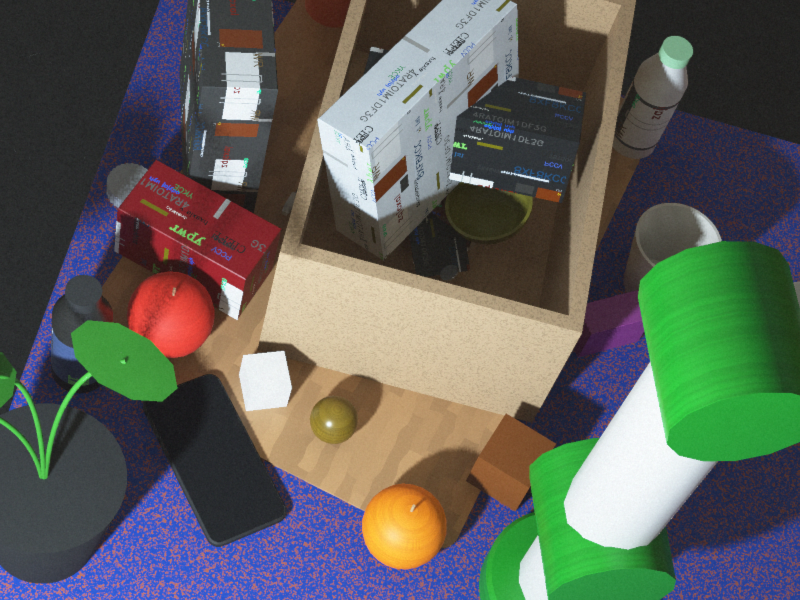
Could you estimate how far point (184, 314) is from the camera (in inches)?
58.70

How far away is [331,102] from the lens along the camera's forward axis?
1506mm

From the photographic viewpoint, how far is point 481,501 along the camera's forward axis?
1529 mm

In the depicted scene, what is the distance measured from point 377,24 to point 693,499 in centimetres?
56.1

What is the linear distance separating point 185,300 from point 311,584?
0.879ft

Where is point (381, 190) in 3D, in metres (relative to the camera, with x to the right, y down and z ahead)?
(-0.016, -0.094, 1.469)

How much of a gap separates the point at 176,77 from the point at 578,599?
68.1 centimetres

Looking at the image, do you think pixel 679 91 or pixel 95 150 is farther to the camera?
pixel 95 150

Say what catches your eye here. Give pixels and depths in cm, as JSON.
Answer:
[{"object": "bottle", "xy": [652, 99], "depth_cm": 167.2}, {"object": "cube", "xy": [265, 380], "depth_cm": 150.7}]

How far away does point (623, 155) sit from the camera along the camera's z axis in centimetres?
175.3

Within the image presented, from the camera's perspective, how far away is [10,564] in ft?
4.507

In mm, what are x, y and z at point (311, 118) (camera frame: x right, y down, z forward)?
(-88, -180, 1705)

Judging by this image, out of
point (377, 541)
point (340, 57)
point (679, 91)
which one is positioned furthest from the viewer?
point (679, 91)

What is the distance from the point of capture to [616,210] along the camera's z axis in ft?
5.640

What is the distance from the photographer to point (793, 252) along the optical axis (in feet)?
5.685

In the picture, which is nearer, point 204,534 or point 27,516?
point 27,516

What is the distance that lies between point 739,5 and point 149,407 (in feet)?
5.147

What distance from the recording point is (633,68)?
2646mm
